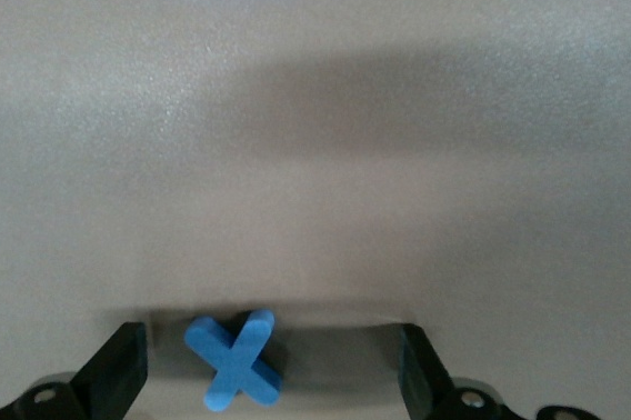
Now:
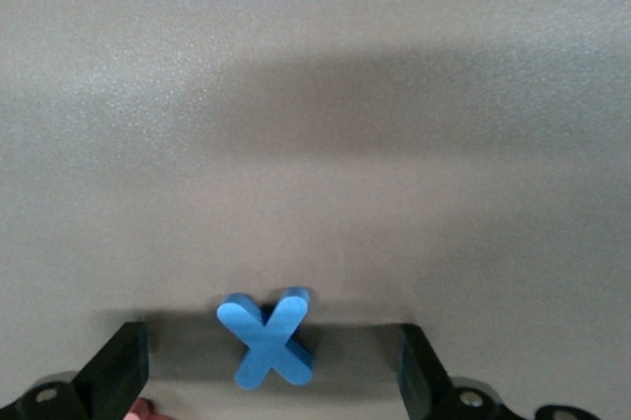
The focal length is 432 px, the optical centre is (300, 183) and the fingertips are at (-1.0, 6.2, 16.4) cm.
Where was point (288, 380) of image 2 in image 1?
[256, 401]
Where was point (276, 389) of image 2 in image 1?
[246, 408]
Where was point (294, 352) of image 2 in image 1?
[260, 374]
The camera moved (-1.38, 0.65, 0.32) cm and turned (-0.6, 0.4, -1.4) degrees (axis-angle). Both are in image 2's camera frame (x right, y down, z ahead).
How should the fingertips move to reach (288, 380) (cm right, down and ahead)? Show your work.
Match in image 1: (256, 401)
Lens distortion: small
Without the rotation = (256, 401) rotated by (0.6, -0.4, 1.4) degrees = (248, 394)
Disparity in x = 248 - 288 = -40 px
Pixels from centre = 248 - 300 = -52 px
Depth = (focal length × move right - pixels from centre × move ahead) / disparity = (432 × (-1.38) - (-52) × 0.32) / (-40) = (-596.16 - (-16.64)) / (-40) = -579.52 / (-40) = 14.5 cm
Right of the camera = (x - centre x) × depth / focal length = (288 - 300) × 14.5 / 432 = -0.4 cm
Down from the camera = (y - centre y) × depth / focal length = (380 - 183) × 14.5 / 432 = 6.6 cm
Offset = (right, down, depth) - fingertips = (-0.4, 6.6, 14.5) - (-1.0, 6.2, 16.4) = (0.6, 0.4, -1.9) cm
Between the fingers? yes
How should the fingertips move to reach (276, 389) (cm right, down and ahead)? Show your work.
Match in image 1: (246, 408)
Lens distortion: small
Without the rotation = (246, 408) rotated by (0.6, -0.4, 1.4) degrees = (238, 401)
Disparity in x = 238 - 276 = -38 px
Pixels from centre = 238 - 300 = -62 px
Depth = (focal length × move right - pixels from centre × move ahead) / disparity = (432 × (-1.38) - (-62) × 0.32) / (-38) = (-596.16 - (-19.84)) / (-38) = -576.32 / (-38) = 15.2 cm
Right of the camera = (x - centre x) × depth / focal length = (276 - 300) × 15.2 / 432 = -0.8 cm
Down from the camera = (y - centre y) × depth / focal length = (389 - 183) × 15.2 / 432 = 7.2 cm
Offset = (right, down, depth) - fingertips = (-0.8, 7.2, 15.2) - (-1.0, 6.2, 16.4) = (0.2, 1.0, -1.2) cm
Between the fingers? yes
